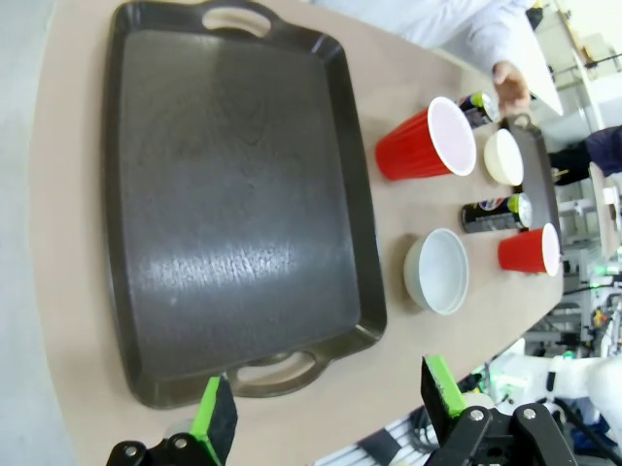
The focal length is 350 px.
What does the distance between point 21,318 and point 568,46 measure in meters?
5.466

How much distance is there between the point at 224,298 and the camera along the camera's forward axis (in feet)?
1.096

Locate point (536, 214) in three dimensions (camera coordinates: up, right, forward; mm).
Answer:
(68, 599, 767)

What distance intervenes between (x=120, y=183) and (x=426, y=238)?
0.369 m

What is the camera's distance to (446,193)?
565 mm

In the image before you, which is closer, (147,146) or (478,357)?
(147,146)

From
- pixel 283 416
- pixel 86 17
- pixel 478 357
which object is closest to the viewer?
pixel 86 17

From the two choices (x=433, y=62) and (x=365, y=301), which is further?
(x=433, y=62)

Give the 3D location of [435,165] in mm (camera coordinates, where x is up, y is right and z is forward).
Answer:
(85, 150, 376)

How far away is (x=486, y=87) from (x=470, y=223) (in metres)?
0.445

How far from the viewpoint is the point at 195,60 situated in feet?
1.095

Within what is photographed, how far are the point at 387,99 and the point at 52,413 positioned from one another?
57.5 centimetres

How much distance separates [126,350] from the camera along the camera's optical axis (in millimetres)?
260

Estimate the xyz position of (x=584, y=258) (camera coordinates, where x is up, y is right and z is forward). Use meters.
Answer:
(-0.139, 2.162, 2.100)

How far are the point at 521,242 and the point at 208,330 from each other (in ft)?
1.902

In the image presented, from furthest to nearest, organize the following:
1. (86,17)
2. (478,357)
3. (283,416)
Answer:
(478,357) > (283,416) > (86,17)

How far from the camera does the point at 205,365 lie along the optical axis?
31.7 cm

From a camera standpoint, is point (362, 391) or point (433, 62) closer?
point (362, 391)

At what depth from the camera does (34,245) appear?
233 mm

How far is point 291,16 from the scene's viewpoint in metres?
0.413

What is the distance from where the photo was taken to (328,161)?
42.1cm

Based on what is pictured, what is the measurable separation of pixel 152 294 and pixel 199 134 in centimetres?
16.3

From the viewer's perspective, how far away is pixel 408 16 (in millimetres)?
532
